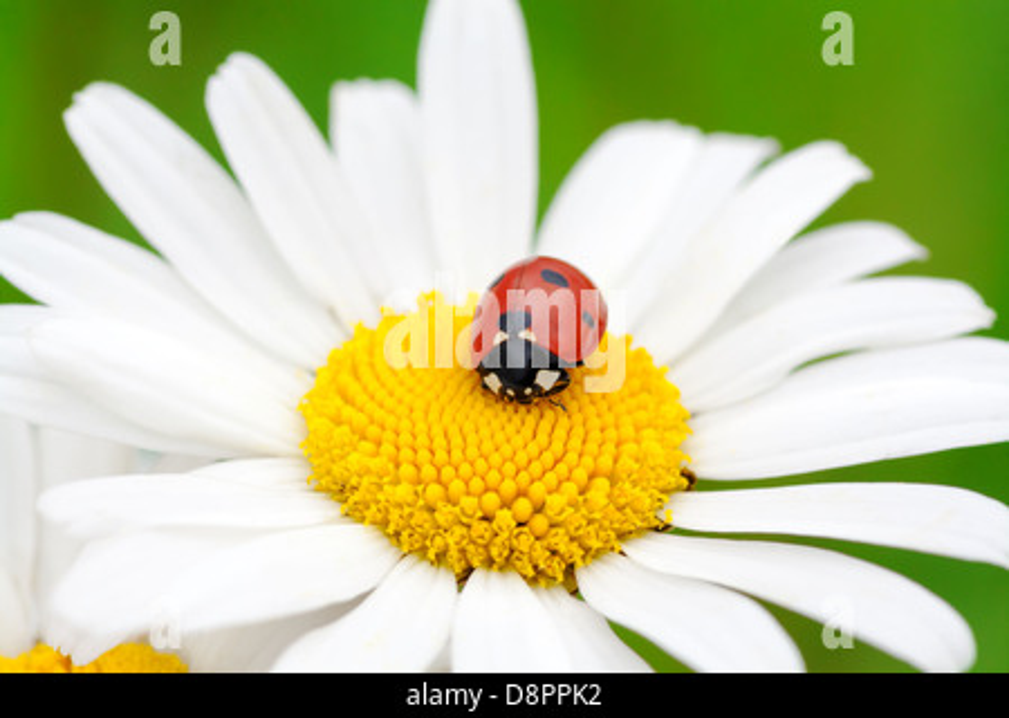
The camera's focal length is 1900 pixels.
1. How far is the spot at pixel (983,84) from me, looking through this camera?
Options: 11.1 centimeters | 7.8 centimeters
11.1 centimeters
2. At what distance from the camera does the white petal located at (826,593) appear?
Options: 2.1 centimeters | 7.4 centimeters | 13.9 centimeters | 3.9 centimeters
7.4 centimeters
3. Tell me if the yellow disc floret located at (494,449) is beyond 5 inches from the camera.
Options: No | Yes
No
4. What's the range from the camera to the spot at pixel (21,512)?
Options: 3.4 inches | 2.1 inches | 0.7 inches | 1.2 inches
3.4 inches
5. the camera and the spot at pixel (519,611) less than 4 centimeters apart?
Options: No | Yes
No
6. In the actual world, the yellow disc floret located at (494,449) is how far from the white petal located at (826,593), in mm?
17 millimeters.
